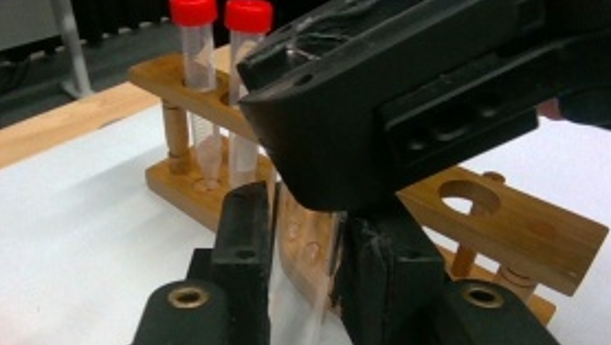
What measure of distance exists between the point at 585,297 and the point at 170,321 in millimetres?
269

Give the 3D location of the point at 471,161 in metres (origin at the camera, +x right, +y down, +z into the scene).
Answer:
(0.121, -0.007, 0.364)

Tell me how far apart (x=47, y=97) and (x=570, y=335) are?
74.54 inches

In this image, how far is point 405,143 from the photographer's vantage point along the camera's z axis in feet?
0.242

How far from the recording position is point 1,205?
0.294 metres

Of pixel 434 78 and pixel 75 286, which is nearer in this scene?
pixel 434 78

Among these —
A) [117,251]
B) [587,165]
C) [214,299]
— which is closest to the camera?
[214,299]

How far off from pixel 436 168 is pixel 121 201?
0.266 metres

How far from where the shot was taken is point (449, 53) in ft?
0.232

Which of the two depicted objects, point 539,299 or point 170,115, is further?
point 170,115

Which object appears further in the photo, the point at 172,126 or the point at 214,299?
the point at 172,126

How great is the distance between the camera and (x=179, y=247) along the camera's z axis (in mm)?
274

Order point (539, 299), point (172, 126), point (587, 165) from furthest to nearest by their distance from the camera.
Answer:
point (587, 165), point (172, 126), point (539, 299)

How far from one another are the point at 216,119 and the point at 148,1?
7.661ft

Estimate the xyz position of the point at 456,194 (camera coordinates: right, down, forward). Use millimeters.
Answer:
(60, 9, 197)

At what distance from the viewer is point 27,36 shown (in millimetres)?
1537

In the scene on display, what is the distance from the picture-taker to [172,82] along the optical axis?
257 mm

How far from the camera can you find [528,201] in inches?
7.37

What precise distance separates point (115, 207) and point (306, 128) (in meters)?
0.259

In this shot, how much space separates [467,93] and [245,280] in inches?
1.66

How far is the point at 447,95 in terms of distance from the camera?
0.231 feet

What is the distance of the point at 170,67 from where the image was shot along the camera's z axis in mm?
275

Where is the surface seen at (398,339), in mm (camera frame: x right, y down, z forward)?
(14, 26, 74)
